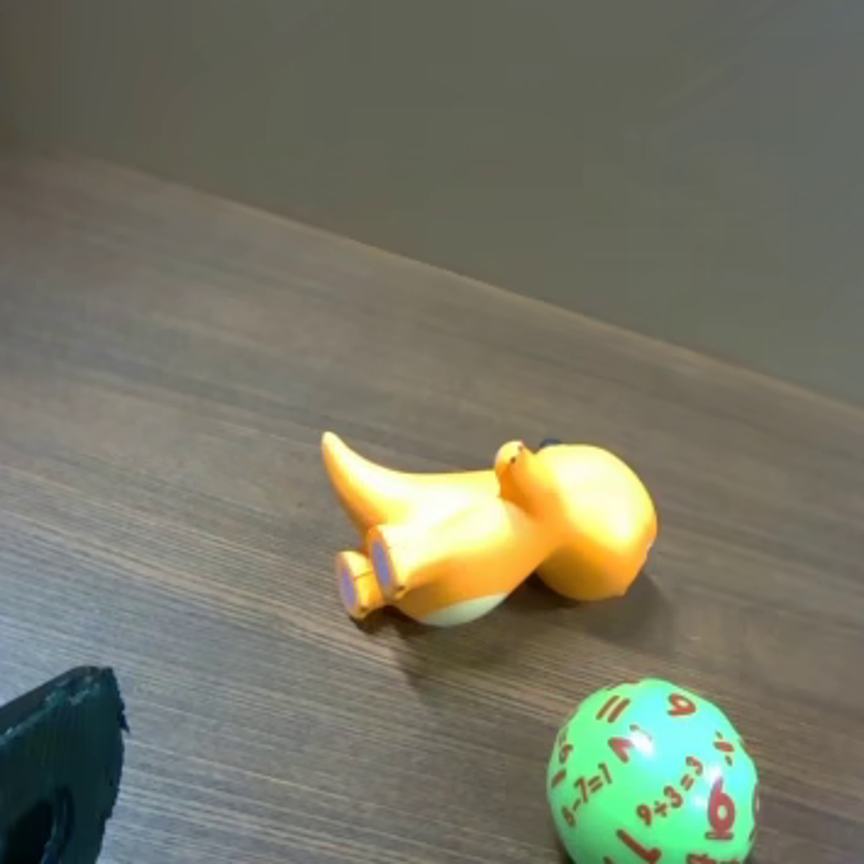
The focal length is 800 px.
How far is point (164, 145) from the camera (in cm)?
61.7
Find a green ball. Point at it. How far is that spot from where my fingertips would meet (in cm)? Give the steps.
Where the fingertips would meet: pixel (501, 707), depth ≈ 9.5 cm
Green ball: pixel (655, 801), depth ≈ 22.3 cm
Ahead = object depth - fingertip depth = 22.3 - 9.5 = 12.8 cm
Right of the fingertips ≈ 4.2 cm
Down from the fingertips ≈ 7.2 cm
Distance = √(ahead² + right² + down²) = √(12.8² + 4.2² + 7.2²) = 15.3 cm
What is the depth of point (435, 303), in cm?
58.0
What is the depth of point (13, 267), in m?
0.462
